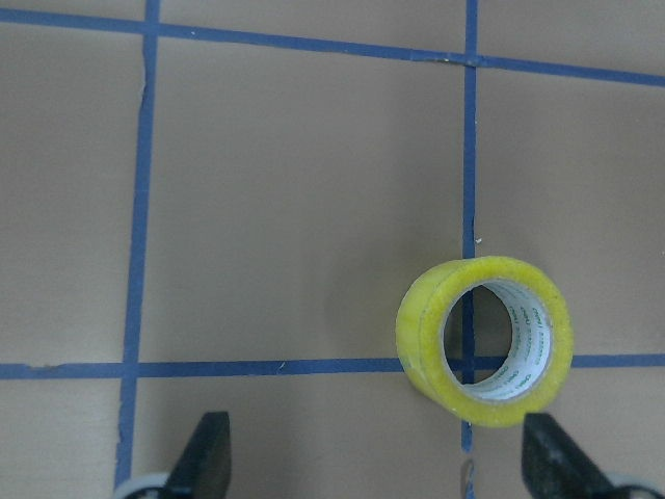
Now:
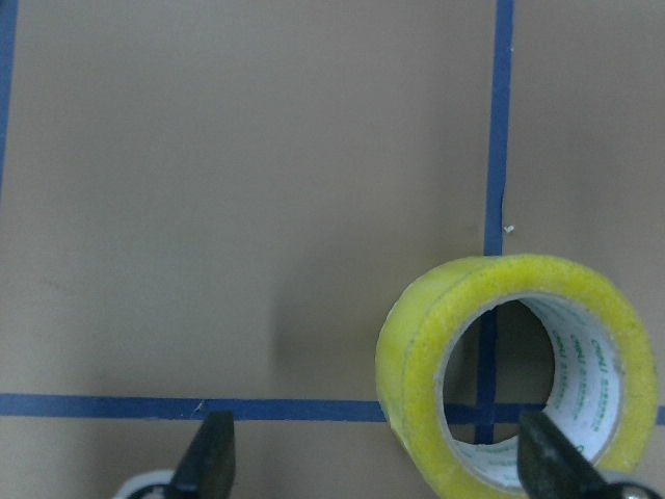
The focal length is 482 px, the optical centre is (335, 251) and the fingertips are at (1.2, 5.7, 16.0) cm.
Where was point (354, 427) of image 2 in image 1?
[384, 376]
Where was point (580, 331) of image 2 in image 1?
[525, 303]
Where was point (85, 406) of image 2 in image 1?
[207, 369]
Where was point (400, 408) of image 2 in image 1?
[417, 354]
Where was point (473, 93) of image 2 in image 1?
[451, 152]
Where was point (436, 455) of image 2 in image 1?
[446, 386]
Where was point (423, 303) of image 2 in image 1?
[428, 288]
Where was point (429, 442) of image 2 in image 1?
[438, 374]
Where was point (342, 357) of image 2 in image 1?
[373, 329]
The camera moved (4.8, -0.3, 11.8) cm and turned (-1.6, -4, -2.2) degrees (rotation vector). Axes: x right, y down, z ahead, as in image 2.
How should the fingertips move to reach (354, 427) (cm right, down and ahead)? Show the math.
Match in image 1: (384, 376)
Lens distortion: small
Without the rotation = (384, 376) rotated by (1.6, 4, 2.2) degrees = (413, 365)
Disparity in y = 365 - 427 = -62 px
Pixels from centre = 365 - 251 = 114 px
Depth = (focal length × move down - pixels from centre × move ahead) / disparity = (482 × (-0.3) - 114 × 11.8) / (-62) = (-144.6 - 1345.2) / (-62) = -1489.8 / (-62) = 24.0 cm
Right of the camera = (x - centre x) × depth / focal length = (354 - 335) × 24.0 / 482 = 0.9 cm
Down from the camera = (y - centre y) × depth / focal length = (427 - 251) × 24.0 / 482 = 8.8 cm
Offset = (right, down, depth) - fingertips = (0.9, 8.8, 24.0) - (1.2, 5.7, 16.0) = (-0.3, 3.1, 8.0) cm
Would the fingertips close on that exact spot? no
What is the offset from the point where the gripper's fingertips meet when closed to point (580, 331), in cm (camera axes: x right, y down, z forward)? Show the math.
Match in image 1: (525, 303)
Lens distortion: small
Without the rotation = (525, 303) rotated by (1.6, 4, 2.2) degrees = (562, 299)
Disparity in y = 299 - 331 = -32 px
Pixels from centre = 299 - 251 = 48 px
Depth = (focal length × move down - pixels from centre × move ahead) / disparity = (482 × (-0.3) - 48 × 11.8) / (-32) = (-144.6 - 566.4) / (-32) = -711 / (-32) = 22.2 cm
Right of the camera = (x - centre x) × depth / focal length = (580 - 335) × 22.2 / 482 = 11.3 cm
Down from the camera = (y - centre y) × depth / focal length = (331 - 251) × 22.2 / 482 = 3.7 cm
Offset = (right, down, depth) - fingertips = (11.3, 3.7, 22.2) - (1.2, 5.7, 16.0) = (10.1, -2.0, 6.2) cm
Would the fingertips close on that exact spot? no
